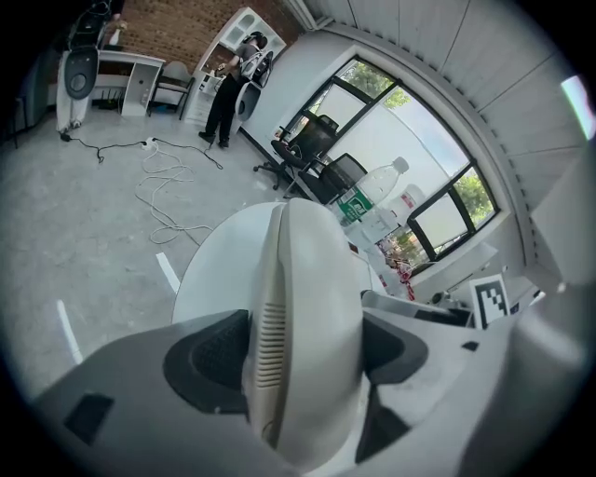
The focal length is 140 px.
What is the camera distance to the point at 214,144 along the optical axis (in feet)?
4.896

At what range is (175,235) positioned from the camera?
2.163ft

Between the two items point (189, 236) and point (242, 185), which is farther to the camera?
point (242, 185)

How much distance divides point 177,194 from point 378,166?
2.477 meters

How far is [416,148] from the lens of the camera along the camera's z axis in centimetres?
151.1

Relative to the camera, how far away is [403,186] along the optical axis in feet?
5.807

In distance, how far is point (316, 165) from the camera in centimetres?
225.6

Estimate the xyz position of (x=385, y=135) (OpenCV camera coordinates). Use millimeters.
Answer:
(1311, -1564, 1664)

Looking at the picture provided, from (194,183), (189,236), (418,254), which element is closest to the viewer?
(189,236)

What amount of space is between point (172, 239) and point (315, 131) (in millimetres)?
2109

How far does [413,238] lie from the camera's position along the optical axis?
1.855 m

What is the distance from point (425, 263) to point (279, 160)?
9.801 feet

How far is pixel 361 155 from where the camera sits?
1921 millimetres

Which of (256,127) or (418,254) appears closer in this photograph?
(418,254)

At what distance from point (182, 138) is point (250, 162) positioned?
0.956m

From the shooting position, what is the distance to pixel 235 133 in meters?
2.159

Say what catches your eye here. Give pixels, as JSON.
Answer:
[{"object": "windows", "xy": [411, 158]}, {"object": "telephone", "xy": [313, 308]}]

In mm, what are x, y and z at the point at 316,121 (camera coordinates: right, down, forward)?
(245, -1691, 1690)
